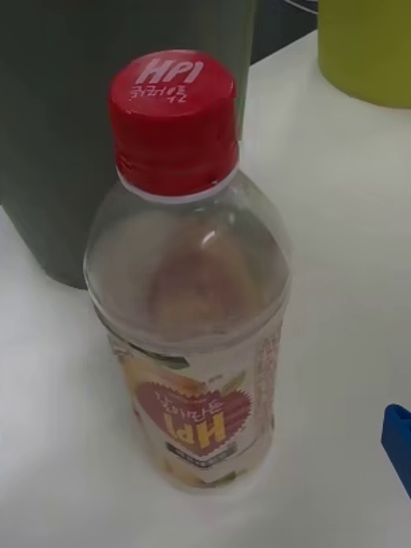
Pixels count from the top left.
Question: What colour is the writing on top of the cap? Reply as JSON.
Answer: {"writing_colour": "white"}

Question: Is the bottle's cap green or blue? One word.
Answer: Red

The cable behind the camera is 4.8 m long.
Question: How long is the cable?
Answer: The cable is 4.8 m long.

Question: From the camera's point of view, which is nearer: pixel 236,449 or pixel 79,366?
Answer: Pixel 236,449.

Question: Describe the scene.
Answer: A clear plastic bottle with a red cap and a printed label stands on a white surface. Behind it is a large dark grey object, with a yellow-green object at the top right. Part of something blue shows at the right edge.

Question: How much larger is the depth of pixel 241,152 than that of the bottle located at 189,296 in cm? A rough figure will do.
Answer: by 29 centimetres

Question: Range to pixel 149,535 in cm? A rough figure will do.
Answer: The depth is 25 centimetres.

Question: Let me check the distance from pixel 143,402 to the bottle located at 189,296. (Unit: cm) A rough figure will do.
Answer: About 7 centimetres.

